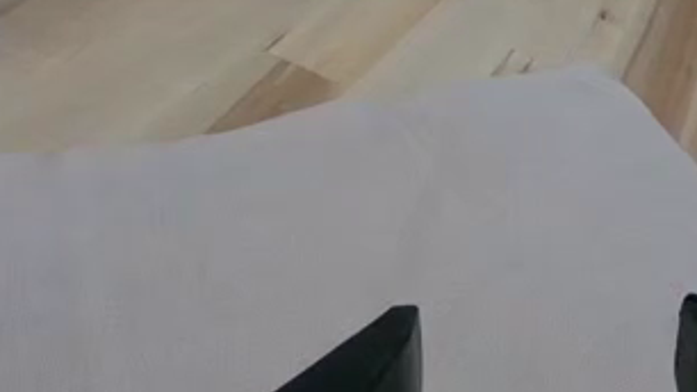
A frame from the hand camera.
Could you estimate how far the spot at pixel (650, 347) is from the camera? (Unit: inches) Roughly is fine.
9 inches

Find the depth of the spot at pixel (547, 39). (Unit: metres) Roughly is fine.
0.35 metres

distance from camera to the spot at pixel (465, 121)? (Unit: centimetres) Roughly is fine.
30 centimetres

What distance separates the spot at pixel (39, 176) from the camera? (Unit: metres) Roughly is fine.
0.25 metres

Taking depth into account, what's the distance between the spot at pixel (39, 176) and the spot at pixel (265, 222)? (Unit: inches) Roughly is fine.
3 inches

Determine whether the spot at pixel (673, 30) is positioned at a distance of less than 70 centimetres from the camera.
yes

